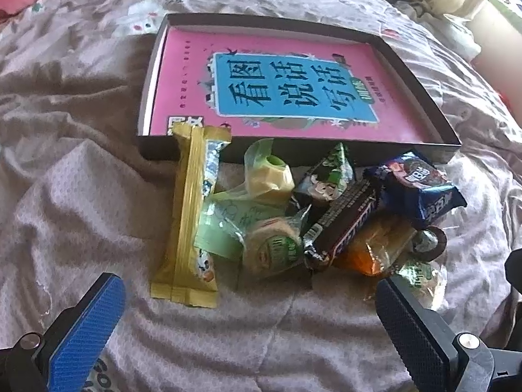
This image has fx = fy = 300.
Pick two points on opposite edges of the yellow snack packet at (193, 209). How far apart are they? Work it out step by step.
True span ≈ 11.1 cm
Edges: (182, 303), (203, 127)
Span in the image = sqrt((203 - 182)^2 + (303 - 127)^2) = 177 px
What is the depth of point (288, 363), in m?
0.157
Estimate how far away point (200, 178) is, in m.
0.176
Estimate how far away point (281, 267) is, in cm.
17.8
